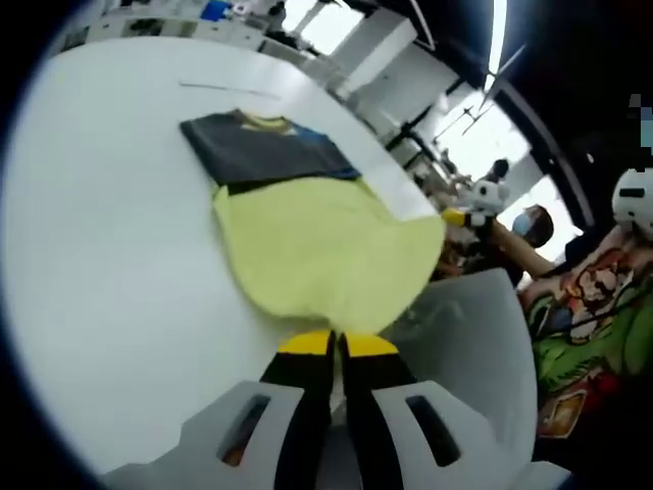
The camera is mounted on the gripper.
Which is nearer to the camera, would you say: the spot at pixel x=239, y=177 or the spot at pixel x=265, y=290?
The spot at pixel x=265, y=290.
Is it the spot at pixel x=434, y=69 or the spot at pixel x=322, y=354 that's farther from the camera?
The spot at pixel x=434, y=69.
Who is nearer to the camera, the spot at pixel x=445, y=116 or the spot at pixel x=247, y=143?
The spot at pixel x=247, y=143.
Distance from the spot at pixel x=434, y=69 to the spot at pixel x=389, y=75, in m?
1.015 m.
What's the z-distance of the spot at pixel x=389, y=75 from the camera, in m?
3.606 m.
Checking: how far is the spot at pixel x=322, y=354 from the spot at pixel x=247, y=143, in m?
0.304 m.
